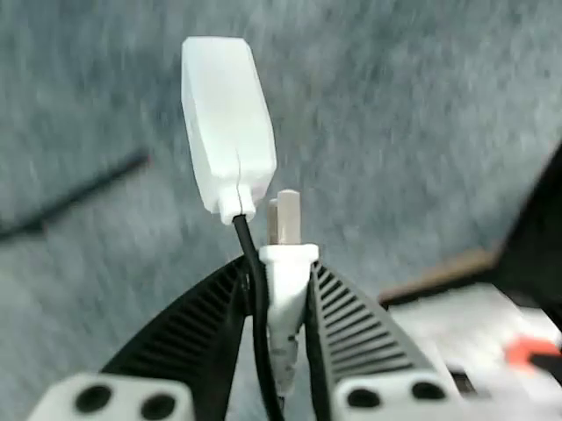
Measured from the camera, the white two-prong plug at pixel x=287, y=256 is 11.3 cm away.
Measured from the camera, the white outlet socket at pixel x=226, y=123 is 12.0 cm away.
Measured from the camera, the spot at x=296, y=149 is 16.6 cm away.
Measured from the camera, the spot at x=243, y=33 is 14.3 cm away.
Measured from the camera, the spot at x=241, y=142 is 11.8 cm away.
